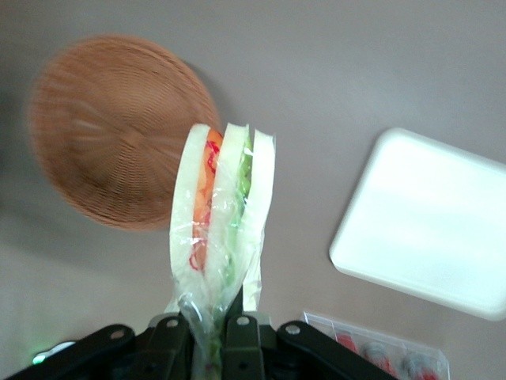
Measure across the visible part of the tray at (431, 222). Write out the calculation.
Physical size ≈ 28.6 cm
Edge pixels: (413, 296), (460, 149)
Size in pixels = √((460 - 413)² + (296 - 149)²) = 154 px
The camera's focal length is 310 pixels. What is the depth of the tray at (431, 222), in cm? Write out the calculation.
Depth = focal length × physical size / size in pixels = 310 × 28.6 / 154 = 57.6 cm
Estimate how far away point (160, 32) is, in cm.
47.1
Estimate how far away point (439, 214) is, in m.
0.55
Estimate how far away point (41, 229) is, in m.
0.57
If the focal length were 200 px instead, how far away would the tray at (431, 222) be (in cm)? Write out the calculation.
Depth = focal length × physical size / size in pixels = 200 × 28.6 / 154 = 37.1 cm
